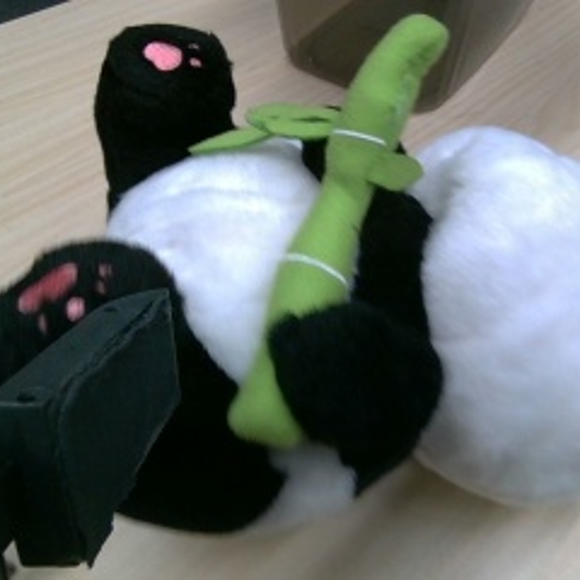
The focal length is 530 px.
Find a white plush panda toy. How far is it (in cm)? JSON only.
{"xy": [557, 235], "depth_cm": 14.7}
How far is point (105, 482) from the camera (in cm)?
7.0
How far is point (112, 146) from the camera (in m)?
0.177
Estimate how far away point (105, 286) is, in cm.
12.7
